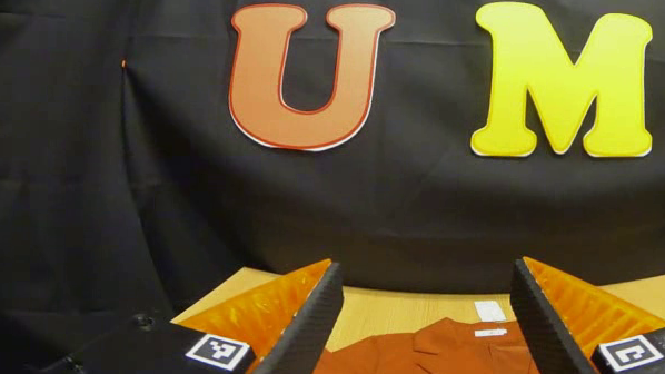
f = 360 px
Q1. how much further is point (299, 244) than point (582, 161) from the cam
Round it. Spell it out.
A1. twenty-three centimetres

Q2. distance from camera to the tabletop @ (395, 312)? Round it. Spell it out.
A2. sixty-six centimetres

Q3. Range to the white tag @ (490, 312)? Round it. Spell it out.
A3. sixty-one centimetres

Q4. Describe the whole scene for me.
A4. Two gripper fingers reach in from the lower corners over a light wooden table, where a rust-coloured piece of fabric lies between them. Behind the table hangs a dark cloth with two large cut-out letters on it, a U and an M.

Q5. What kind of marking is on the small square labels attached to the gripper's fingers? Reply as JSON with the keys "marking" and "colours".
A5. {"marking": "blocky square fiducial-style pattern", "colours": ["black", "white"]}

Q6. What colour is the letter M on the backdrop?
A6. The letter M is yellow.

